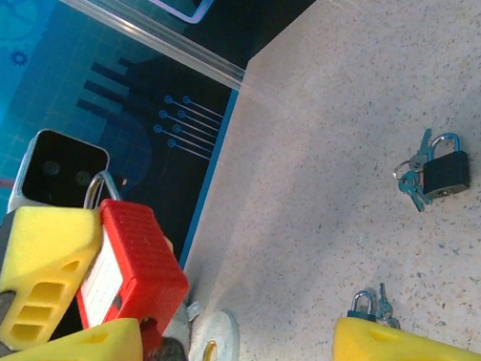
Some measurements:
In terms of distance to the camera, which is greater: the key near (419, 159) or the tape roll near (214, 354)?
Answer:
tape roll
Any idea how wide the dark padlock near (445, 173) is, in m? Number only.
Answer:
0.032
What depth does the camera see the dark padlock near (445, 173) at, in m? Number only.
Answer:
0.271
